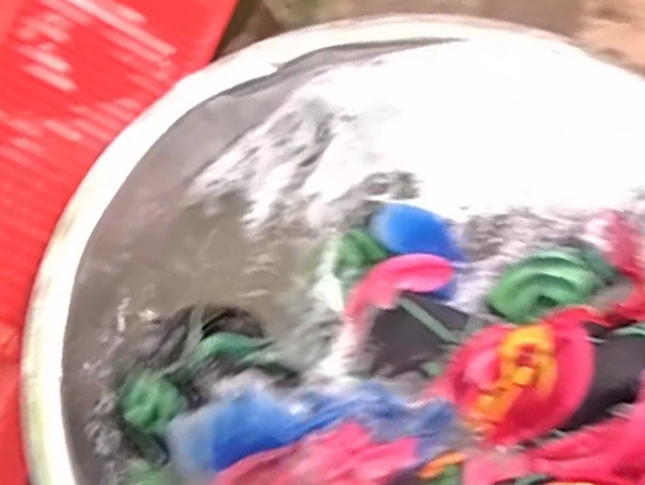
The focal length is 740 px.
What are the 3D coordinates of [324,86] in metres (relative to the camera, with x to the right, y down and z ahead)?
(-0.001, -0.146, 0.723)

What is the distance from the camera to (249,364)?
617 mm

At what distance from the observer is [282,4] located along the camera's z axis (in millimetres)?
850

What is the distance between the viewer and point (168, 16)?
746mm

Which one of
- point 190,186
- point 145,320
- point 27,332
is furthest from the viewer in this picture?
point 190,186

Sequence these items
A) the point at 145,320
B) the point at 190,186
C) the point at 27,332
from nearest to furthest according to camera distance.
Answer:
the point at 27,332
the point at 145,320
the point at 190,186

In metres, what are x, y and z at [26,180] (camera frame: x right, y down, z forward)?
(-0.261, -0.055, 0.632)

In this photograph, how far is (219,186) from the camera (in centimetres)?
71.4

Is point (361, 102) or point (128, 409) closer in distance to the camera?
point (128, 409)

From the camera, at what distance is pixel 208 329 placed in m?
0.625

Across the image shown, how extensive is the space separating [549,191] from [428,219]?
10.5 centimetres

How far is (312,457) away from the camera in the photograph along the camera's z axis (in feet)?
1.978

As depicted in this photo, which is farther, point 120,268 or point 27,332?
point 120,268

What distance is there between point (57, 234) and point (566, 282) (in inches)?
16.72

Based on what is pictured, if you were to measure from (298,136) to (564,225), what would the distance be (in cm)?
25.3

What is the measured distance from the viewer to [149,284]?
0.664 m

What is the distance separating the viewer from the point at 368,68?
0.721 meters

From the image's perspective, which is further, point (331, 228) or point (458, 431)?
point (331, 228)

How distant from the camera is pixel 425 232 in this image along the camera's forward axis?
664mm

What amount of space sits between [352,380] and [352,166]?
199 millimetres

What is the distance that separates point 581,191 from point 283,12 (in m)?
0.378

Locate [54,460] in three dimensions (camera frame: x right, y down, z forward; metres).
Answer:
(-0.206, 0.168, 0.540)

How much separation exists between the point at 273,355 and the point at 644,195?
0.337 metres
